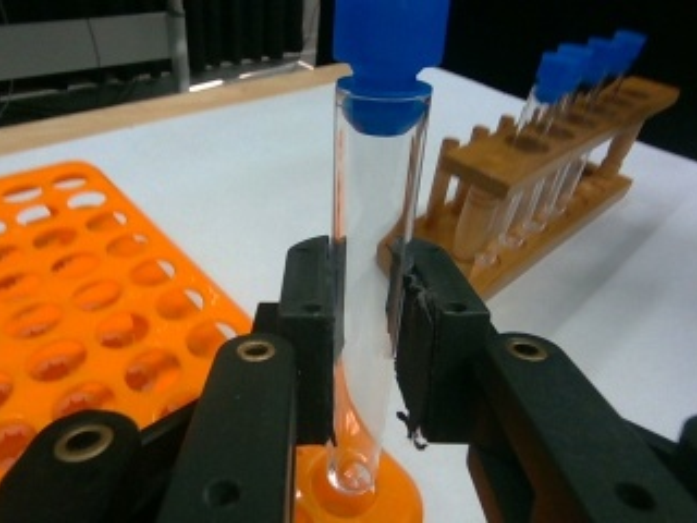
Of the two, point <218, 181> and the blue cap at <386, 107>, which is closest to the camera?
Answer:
The blue cap at <386, 107>.
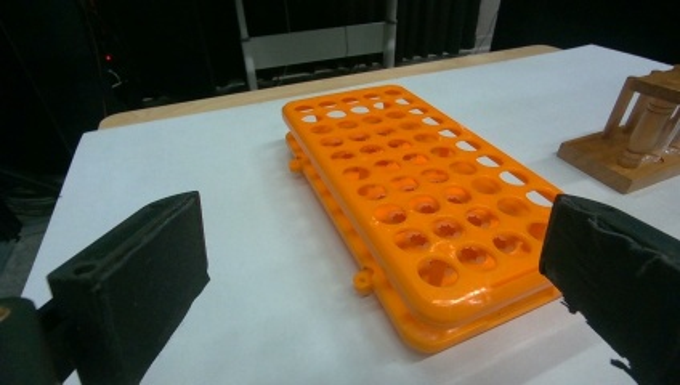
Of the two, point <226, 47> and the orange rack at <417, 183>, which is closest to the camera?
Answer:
The orange rack at <417, 183>.
